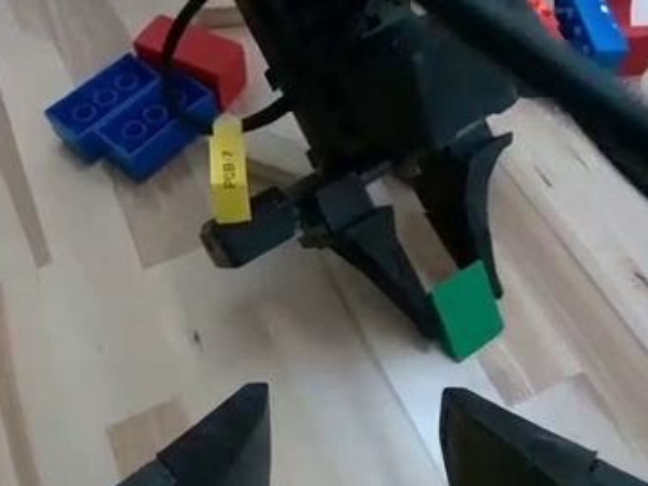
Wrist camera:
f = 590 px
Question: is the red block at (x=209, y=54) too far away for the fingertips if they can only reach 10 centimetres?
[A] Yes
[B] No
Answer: A

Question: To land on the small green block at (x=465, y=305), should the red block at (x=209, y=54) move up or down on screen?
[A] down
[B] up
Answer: A

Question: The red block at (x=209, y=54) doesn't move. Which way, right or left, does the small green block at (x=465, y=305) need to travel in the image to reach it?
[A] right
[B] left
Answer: B

